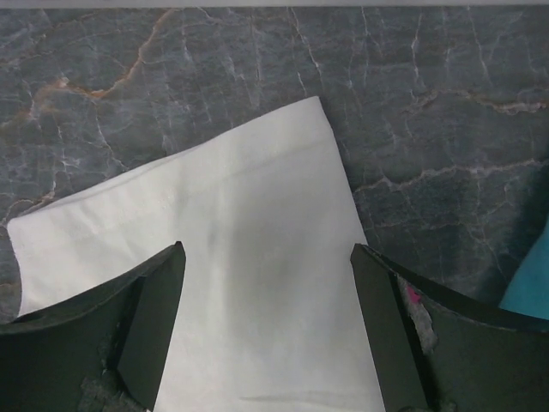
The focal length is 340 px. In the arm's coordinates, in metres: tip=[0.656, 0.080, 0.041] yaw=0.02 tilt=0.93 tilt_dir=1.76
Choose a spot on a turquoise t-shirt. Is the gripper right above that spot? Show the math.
Turquoise t-shirt: at (527, 293)
Where the gripper would land: (275, 250)
Offset right in the image ≈ 0.099 m
Offset up in the image ≈ -0.013 m
Image right, in the arm's axes = (cos(yaw), sin(yaw)) = (cos(0.02), sin(0.02)) = (1.000, 0.020)
Image up, in the arm's axes = (-sin(yaw), cos(yaw)) = (-0.020, 1.000)
Move = offset right × image right + offset up × image up = 0.099 × (1.000, 0.020) + (-0.013) × (-0.020, 1.000) = (0.099, -0.011) m
New position = tip + move = (0.656, 0.080) + (0.099, -0.011) = (0.755, 0.069) m
Distance to move = √(0.099² + (-0.011)²) = 0.100 m
Lined up (within 0.02 m)? 0.100 ≥ 0.02, so no
